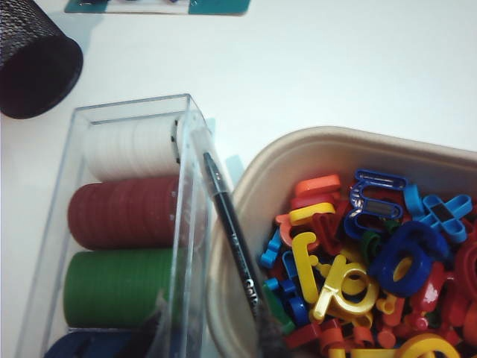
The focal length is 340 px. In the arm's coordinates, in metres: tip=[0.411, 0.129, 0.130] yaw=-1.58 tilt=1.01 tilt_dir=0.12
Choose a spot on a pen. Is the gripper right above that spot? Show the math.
Pen: at (232, 232)
Spot straight below the gripper: (246, 320)
Error right in the image ≈ -0.003 m
Error up in the image ≈ 0.032 m
Image right, in the arm's axes = (cos(yaw), sin(yaw)) = (cos(-1.58), sin(-1.58)) = (-0.009, -1.000)
Image up, in the arm's axes = (-sin(yaw), cos(yaw)) = (1.000, -0.009)
Move = error right × image right + error up × image up = -0.003 × (-0.009, -1.000) + 0.032 × (1.000, -0.009) = (0.032, 0.003) m
Target = tip + move = (0.411, 0.129) + (0.032, 0.003) = (0.443, 0.132) m
Length of the move = √(0.032² + 0.003²) = 0.032 m
Lined up (within 0.02 m)? 0.032 ≥ 0.02, so no
